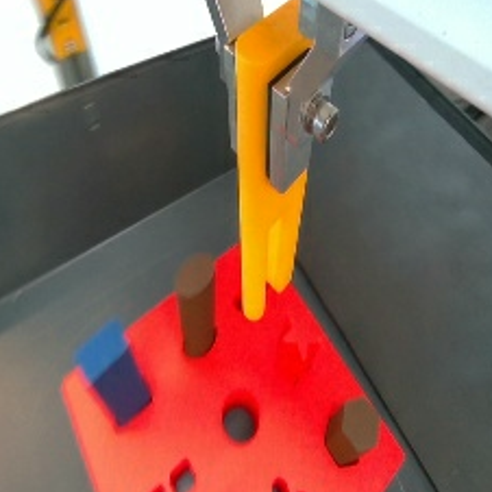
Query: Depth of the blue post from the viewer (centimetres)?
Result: 23.8 cm
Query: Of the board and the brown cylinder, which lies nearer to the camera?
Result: the brown cylinder
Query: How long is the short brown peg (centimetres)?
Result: 5.3 cm
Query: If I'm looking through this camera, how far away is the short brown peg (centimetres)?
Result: 26.7 cm
